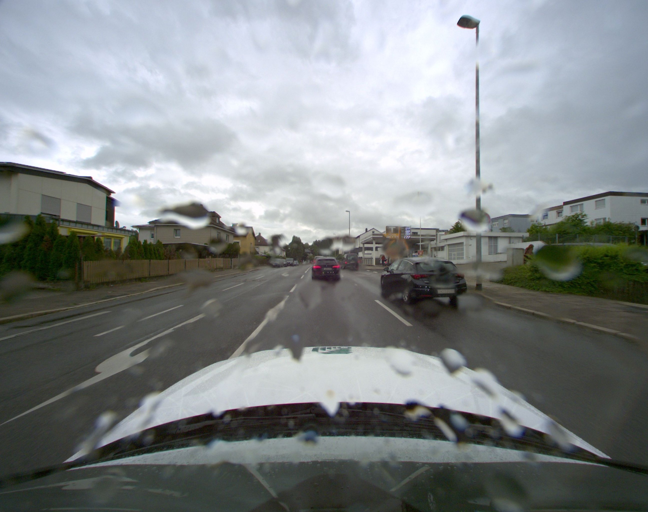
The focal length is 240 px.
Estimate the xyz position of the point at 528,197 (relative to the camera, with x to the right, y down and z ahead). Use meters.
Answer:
(6.89, -1.93, 8.36)

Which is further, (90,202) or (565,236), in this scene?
(565,236)

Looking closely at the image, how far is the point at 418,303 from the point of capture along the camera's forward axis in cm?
689

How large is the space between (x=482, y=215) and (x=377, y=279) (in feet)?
23.3

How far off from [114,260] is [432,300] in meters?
15.5

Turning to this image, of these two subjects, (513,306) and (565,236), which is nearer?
(513,306)

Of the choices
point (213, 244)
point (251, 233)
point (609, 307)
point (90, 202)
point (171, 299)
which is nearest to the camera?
point (609, 307)

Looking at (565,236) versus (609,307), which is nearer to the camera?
(609,307)

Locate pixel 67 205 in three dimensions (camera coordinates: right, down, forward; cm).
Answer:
(-2034, -375, 1886)

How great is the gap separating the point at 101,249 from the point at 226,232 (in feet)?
102

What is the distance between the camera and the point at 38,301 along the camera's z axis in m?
8.10

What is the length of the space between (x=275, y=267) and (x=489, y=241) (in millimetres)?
33373

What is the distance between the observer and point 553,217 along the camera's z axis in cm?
4417

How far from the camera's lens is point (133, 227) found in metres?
38.7

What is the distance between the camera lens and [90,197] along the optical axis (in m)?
20.8

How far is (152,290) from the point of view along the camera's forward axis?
11293 millimetres

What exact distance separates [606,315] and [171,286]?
637 inches

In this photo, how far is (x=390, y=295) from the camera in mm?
9322

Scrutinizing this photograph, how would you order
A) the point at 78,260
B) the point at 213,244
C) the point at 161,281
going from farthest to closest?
1. the point at 213,244
2. the point at 161,281
3. the point at 78,260

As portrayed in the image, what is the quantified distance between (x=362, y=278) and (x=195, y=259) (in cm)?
1371

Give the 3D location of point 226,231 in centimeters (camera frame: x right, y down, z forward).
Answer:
(-1773, -390, 4210)

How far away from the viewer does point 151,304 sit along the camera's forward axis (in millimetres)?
8155

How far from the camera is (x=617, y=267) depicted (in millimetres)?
8762
